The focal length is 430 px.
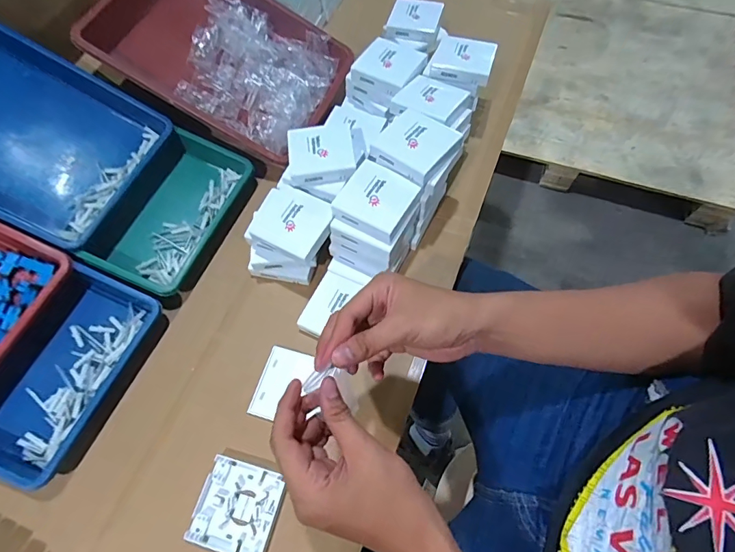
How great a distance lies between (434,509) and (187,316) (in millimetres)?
408

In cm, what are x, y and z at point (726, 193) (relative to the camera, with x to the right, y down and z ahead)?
(117.1, -26.9, 138.8)

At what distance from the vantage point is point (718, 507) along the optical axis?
24.3 centimetres

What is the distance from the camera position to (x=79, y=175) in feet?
1.932

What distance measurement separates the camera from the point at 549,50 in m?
1.657

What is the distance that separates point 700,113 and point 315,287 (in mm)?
1725

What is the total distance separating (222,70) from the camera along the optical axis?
0.673 meters

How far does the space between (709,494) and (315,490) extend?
0.787ft

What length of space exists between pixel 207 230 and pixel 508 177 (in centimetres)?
122.6

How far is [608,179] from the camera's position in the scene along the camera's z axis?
55.94 inches

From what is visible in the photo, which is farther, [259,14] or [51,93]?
[259,14]

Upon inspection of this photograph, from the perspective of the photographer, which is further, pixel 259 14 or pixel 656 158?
pixel 656 158

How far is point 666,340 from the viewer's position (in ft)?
1.255

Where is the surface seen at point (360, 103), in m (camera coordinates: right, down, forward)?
(-0.010, -0.267, 0.660)

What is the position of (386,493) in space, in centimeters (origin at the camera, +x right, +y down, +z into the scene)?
(1.3, 15.4, 30.2)

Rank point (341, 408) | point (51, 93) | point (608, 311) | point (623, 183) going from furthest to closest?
1. point (623, 183)
2. point (51, 93)
3. point (608, 311)
4. point (341, 408)

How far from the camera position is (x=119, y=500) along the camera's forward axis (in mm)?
488

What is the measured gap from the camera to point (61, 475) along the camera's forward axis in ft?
1.627

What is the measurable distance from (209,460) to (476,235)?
113.6 cm

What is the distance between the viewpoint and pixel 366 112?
66.2 cm

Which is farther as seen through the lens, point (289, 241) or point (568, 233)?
point (568, 233)

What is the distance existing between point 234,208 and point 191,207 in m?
0.061

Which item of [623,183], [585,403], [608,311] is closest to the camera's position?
[608,311]
